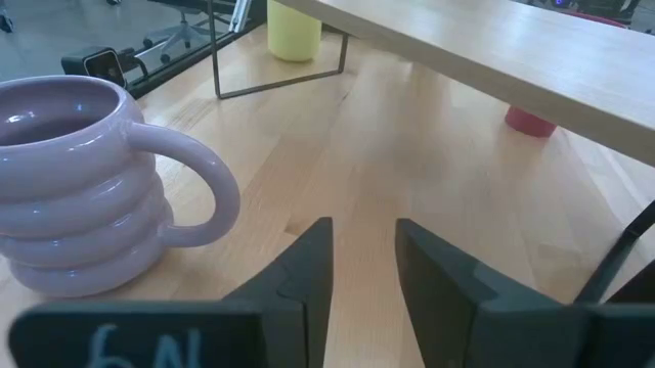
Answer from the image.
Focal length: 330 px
How far into the scene is the point at (66, 178), counting from the camera? Roughly is fine.
6in
How far into the scene is the point at (43, 212), counting from the camera? Roughly is fine.
6in
How far into the scene is the point at (267, 181), counting from the camera? Roughly is fine.
12in
